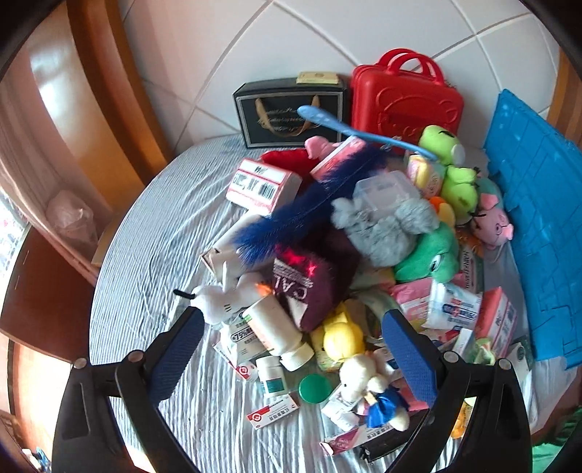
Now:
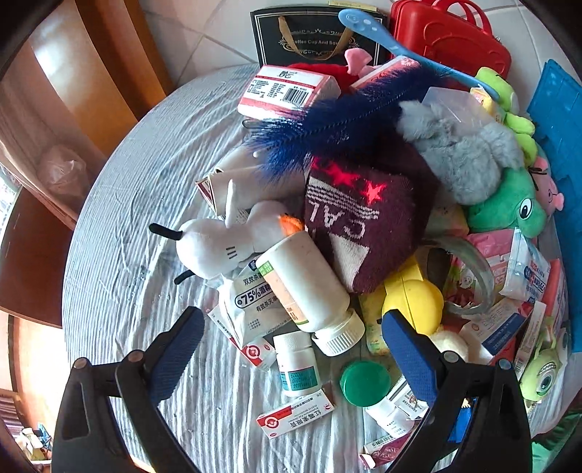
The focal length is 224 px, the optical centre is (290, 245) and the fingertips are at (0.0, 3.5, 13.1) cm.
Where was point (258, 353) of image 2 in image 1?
[247, 371]
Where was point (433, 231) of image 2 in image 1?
[362, 287]
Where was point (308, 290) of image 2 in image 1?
[273, 330]
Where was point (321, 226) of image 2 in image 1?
[281, 291]
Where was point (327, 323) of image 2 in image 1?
[286, 350]
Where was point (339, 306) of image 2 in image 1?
[293, 340]
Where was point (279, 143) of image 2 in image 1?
[251, 242]
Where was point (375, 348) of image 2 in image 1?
[324, 366]
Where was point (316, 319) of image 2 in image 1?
[279, 348]
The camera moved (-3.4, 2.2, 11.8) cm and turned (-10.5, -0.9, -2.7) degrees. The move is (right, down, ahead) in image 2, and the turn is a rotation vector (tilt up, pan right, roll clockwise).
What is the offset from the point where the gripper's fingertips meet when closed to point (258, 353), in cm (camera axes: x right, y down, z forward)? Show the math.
In image 1: (247, 371)
Lens distortion: too large to triangulate
Estimated depth ≈ 18.6 cm
Right of the camera ≈ -2.9 cm
Down from the camera ≈ 9.8 cm
Offset = (right, down, depth) - fingertips = (-2.9, 9.8, 18.6) - (0.0, 3.5, 13.1) = (-2.9, 6.3, 5.5) cm
Between the fingers? no
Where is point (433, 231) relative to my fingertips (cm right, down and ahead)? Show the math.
In image 1: (362, 287)
Lens distortion: too large to triangulate
Estimated depth ≈ 18.1 cm
Right of the camera ≈ 13.6 cm
Down from the camera ≈ -1.3 cm
Offset = (right, down, depth) - fingertips = (13.6, -1.3, 18.1) - (0.0, 3.5, 13.1) = (13.6, -4.8, 5.0) cm
Between the fingers? no
